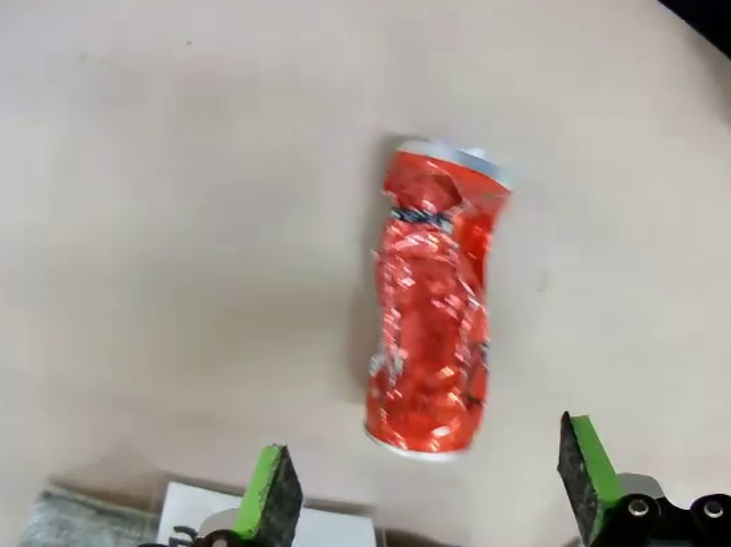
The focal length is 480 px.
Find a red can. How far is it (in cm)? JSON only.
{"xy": [448, 193], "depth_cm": 17.3}
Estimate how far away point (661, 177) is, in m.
0.250
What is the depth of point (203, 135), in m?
0.182
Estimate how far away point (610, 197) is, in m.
0.244
